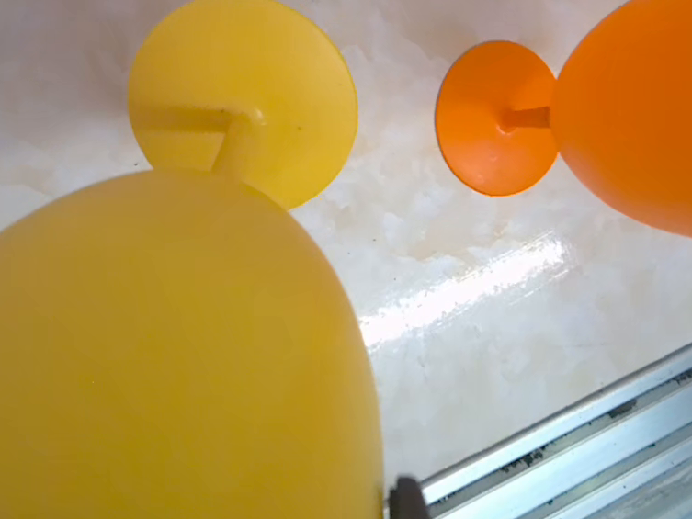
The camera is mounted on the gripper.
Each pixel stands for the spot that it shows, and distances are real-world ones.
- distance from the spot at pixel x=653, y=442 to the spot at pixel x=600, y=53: 27 centimeters
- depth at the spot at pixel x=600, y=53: 18 centimeters
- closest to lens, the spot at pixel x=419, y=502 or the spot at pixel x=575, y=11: the spot at pixel x=419, y=502
